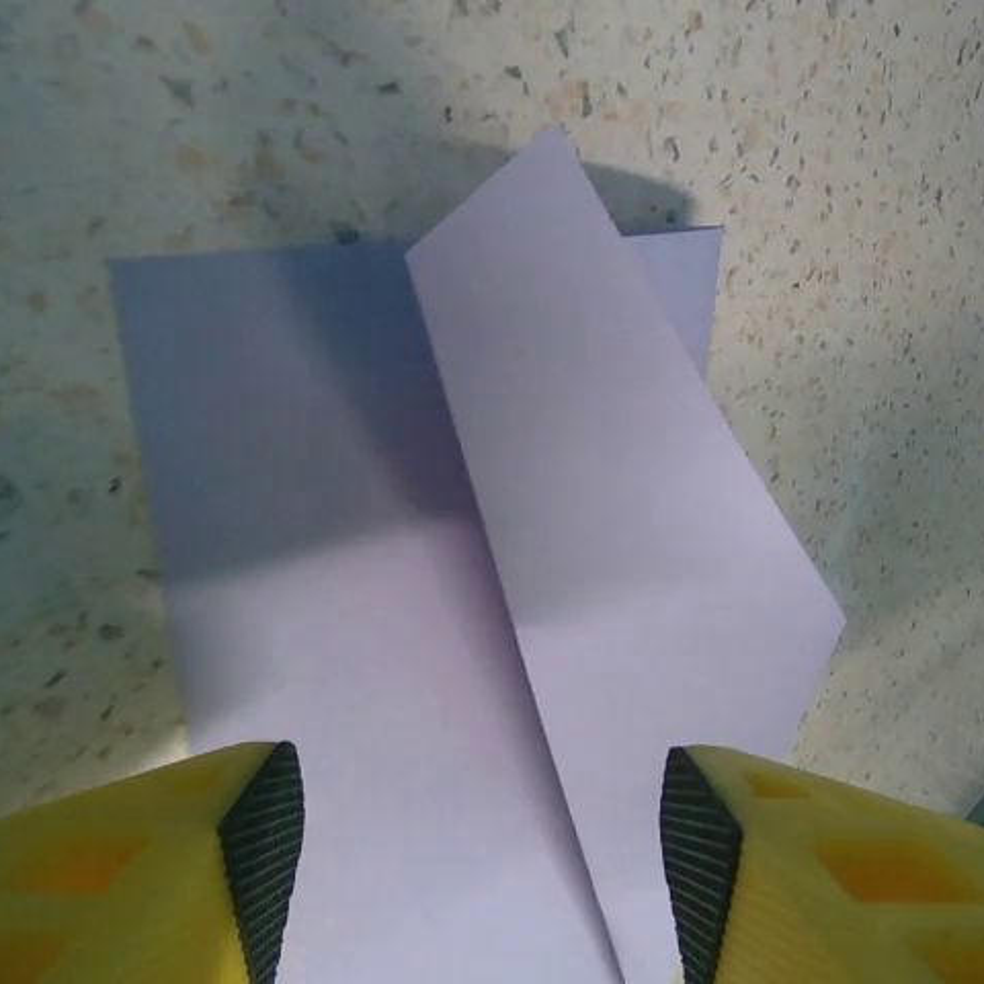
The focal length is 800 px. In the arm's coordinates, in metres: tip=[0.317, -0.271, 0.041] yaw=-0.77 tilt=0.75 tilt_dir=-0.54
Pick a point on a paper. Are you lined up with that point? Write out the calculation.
Paper: pixel (677, 620)
Spot straight below the gripper: (341, 682)
Offset right in the picture ≈ 0.047 m
Offset up in the picture ≈ 0.004 m
Picture right, in the arm's axes = (cos(yaw), sin(yaw)) = (cos(-0.77), sin(-0.77)) = (0.718, -0.696)
Picture up, in the arm's axes = (-sin(yaw), cos(yaw)) = (0.696, 0.718)
Move = offset right · picture right + offset up · picture up = 0.047 · (0.718, -0.696) + 0.004 · (0.696, 0.718) = (0.037, -0.030) m
Goal = tip + move = (0.317, -0.271) + (0.037, -0.030) = (0.354, -0.301) m
Distance to move = √(0.037² + (-0.030)²) = 0.048 m
Lined up (within 0.02 m)? 0.048 ≥ 0.02, so no
